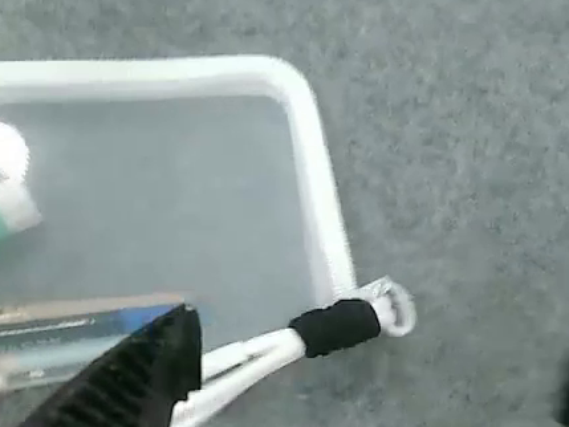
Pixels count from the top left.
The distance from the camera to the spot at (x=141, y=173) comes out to 24.4 cm.
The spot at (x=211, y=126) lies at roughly 25.6 cm from the camera.
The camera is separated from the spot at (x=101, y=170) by 24.0 cm.
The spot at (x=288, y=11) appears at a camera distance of 27.3 cm.
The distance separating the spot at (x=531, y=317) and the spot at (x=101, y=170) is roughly 20.4 cm.
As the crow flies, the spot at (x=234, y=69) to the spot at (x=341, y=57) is 5.0 cm.
